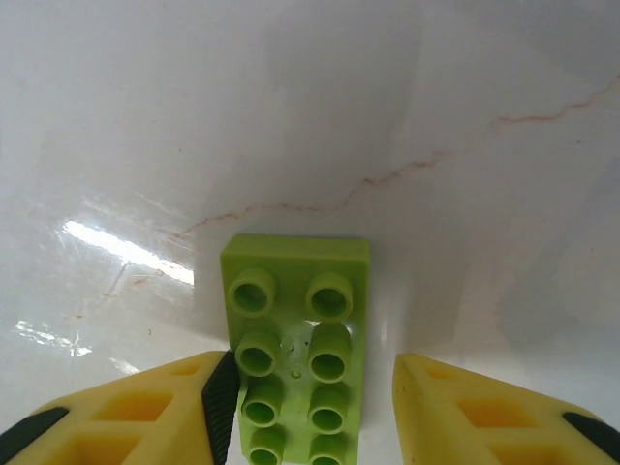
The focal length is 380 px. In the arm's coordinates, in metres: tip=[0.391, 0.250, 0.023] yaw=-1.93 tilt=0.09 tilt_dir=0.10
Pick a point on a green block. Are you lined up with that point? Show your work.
Green block: at (295, 291)
Going straight down, the gripper lands at: (313, 368)
Gap right in the picture ≈ -0.004 m
Gap up in the picture ≈ 0.024 m
Picture right, in the arm's axes = (cos(yaw), sin(yaw)) = (cos(-1.93), sin(-1.93)) = (-0.352, -0.936)
Picture up, in the arm's axes = (-sin(yaw), cos(yaw)) = (0.936, -0.352)
Move = gap right × picture right + gap up × picture up = -0.004 × (-0.352, -0.936) + 0.024 × (0.936, -0.352) = (0.024, -0.005) m
Goal = tip + move = (0.391, 0.250) + (0.024, -0.005) = (0.415, 0.245) m
Length of the move = √(0.024² + (-0.005)²) = 0.025 m
Lined up (within 0.02 m)? 0.025 ≥ 0.02, so no
